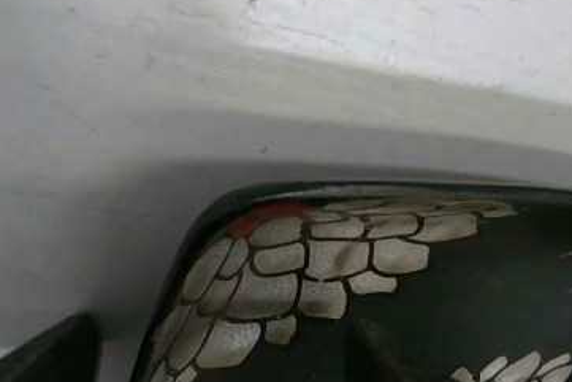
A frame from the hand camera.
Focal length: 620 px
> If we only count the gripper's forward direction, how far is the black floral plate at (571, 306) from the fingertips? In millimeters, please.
Around 29 mm forward.
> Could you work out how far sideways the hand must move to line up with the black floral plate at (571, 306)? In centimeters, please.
It comes to 10.7 cm right.
